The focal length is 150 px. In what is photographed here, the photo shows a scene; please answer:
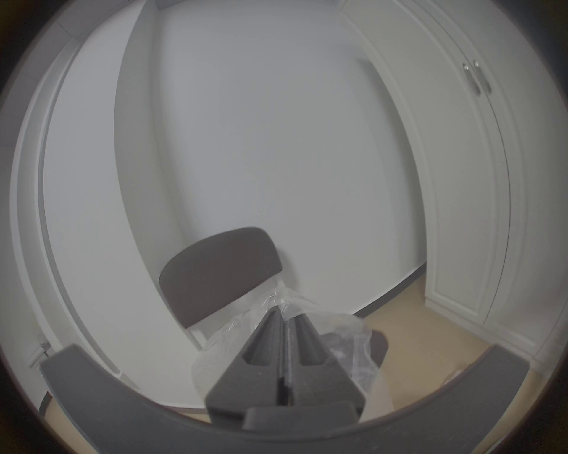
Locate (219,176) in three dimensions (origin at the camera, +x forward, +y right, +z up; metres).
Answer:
(0.584, -0.263, 0.207)

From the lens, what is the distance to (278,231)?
65.7 cm

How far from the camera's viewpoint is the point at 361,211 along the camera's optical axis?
730mm

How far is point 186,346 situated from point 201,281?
0.755 feet

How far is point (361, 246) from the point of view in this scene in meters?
0.752

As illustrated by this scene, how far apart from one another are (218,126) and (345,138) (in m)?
0.604

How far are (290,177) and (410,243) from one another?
35.61 inches

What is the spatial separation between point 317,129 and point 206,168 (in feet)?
1.743

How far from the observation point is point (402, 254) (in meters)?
0.829

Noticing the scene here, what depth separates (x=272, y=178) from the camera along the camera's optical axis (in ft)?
2.060

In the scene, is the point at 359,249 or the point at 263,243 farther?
the point at 359,249

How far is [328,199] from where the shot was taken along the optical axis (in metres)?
0.687

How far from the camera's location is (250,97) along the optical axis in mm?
561

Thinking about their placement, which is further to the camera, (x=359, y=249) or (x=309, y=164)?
(x=359, y=249)

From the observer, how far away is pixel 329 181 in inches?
26.72

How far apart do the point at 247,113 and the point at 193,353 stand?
0.935m

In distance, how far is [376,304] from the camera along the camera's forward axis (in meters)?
0.822

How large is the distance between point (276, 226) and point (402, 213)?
784 millimetres

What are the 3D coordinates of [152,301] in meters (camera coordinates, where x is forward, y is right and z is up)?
(0.316, -0.363, -0.206)

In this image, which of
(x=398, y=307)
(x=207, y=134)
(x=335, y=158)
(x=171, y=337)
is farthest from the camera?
(x=398, y=307)

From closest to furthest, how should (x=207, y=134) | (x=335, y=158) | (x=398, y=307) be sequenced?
(x=207, y=134) < (x=335, y=158) < (x=398, y=307)

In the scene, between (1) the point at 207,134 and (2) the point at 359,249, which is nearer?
(1) the point at 207,134

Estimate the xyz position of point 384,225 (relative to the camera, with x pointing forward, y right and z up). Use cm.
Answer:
(77.1, 56.9, 1.1)
